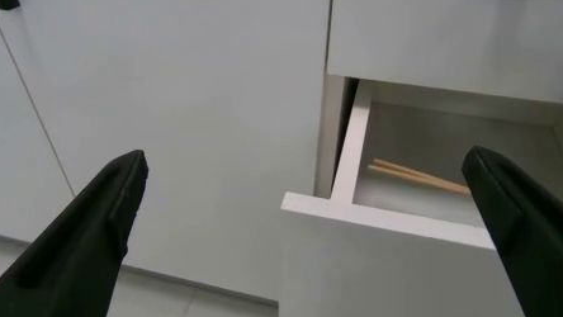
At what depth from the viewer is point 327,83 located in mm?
437

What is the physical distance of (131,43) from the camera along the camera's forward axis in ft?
1.521

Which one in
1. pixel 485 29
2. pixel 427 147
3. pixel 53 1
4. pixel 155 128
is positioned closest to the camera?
pixel 485 29

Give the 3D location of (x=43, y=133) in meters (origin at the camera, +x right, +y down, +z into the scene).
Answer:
(-0.338, -0.035, 0.585)

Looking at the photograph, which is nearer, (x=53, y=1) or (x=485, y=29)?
(x=485, y=29)

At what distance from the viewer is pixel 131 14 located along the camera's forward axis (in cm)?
44.3

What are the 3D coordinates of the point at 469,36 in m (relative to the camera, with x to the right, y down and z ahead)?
(0.167, -0.108, 0.374)

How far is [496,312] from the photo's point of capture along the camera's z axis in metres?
0.284

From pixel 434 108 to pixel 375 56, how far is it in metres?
0.297

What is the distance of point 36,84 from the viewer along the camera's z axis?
21.04 inches

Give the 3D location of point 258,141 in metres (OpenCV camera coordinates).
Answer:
(-0.028, -0.020, 0.499)

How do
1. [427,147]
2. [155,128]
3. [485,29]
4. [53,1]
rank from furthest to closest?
[427,147] > [155,128] > [53,1] > [485,29]

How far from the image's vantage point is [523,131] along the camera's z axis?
0.628m

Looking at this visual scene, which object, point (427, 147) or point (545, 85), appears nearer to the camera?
point (545, 85)

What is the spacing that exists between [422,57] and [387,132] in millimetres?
241

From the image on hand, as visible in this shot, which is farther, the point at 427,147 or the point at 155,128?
the point at 427,147

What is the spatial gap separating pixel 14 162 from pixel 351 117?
0.537 metres

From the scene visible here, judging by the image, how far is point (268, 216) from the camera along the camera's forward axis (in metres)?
0.569

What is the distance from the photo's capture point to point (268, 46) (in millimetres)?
426

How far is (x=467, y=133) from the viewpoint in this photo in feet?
2.054

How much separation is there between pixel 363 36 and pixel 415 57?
53 mm

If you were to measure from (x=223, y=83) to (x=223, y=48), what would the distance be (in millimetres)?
39

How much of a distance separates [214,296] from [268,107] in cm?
45.9
